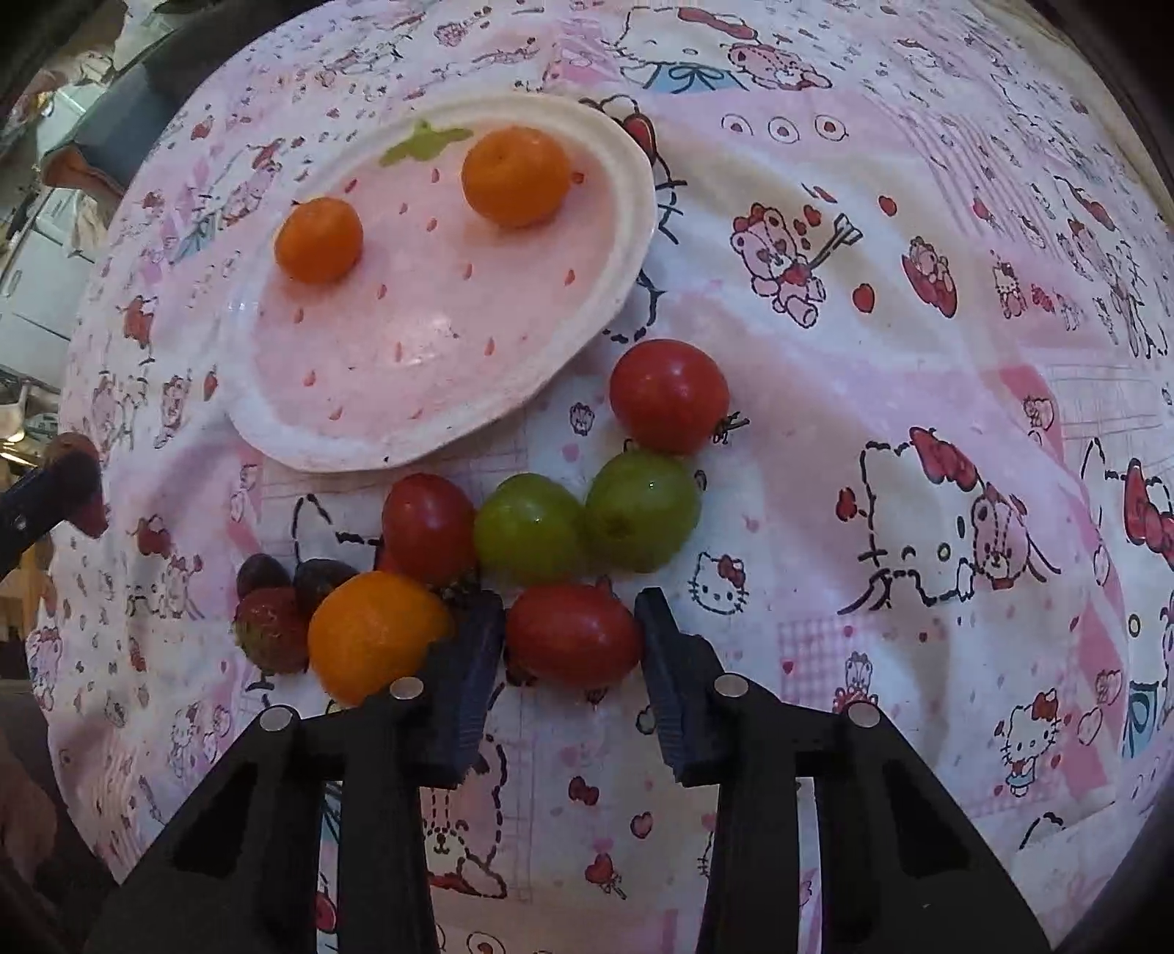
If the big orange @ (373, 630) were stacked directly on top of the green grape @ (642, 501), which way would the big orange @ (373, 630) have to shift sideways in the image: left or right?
right
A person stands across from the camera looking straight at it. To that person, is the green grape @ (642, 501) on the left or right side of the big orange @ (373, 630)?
left
